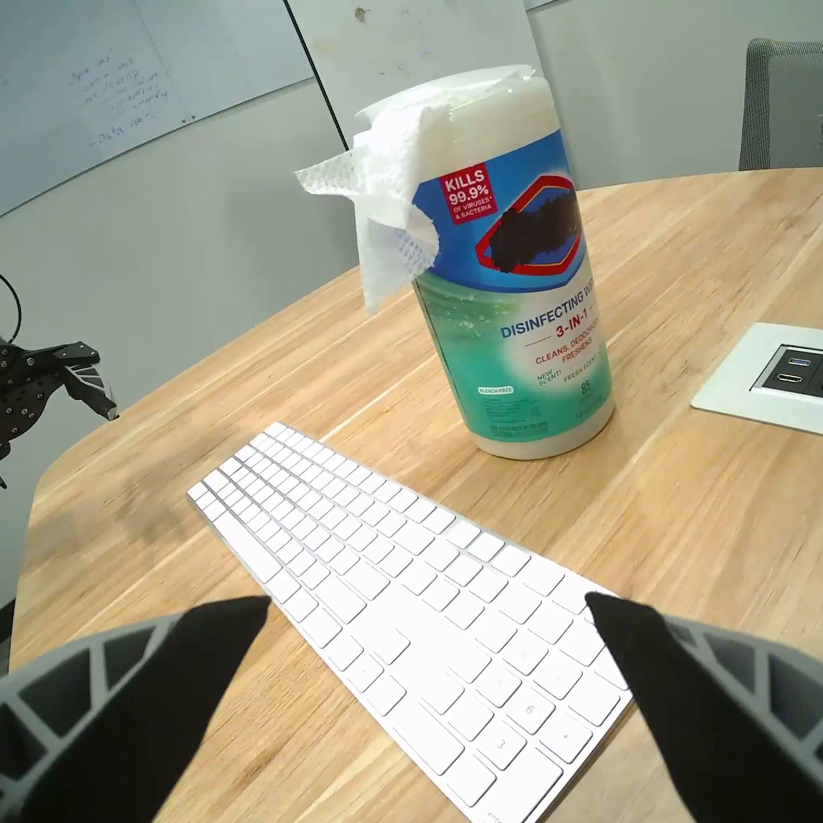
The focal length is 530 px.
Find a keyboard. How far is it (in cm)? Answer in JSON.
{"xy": [464, 639], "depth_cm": 25.3}
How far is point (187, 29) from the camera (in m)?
1.602
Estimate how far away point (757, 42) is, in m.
0.743
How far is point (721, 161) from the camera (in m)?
2.084
